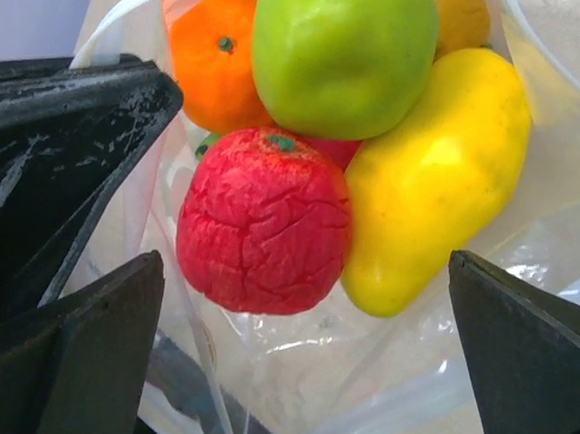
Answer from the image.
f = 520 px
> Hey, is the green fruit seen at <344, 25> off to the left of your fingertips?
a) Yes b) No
b) No
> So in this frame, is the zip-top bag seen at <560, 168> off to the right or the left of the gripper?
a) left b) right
b) right
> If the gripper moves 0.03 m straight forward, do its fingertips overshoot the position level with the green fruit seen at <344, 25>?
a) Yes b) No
b) No
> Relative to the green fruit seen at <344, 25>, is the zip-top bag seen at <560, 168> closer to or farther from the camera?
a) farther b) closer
a) farther
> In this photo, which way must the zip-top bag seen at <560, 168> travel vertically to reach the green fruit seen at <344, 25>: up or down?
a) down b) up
b) up
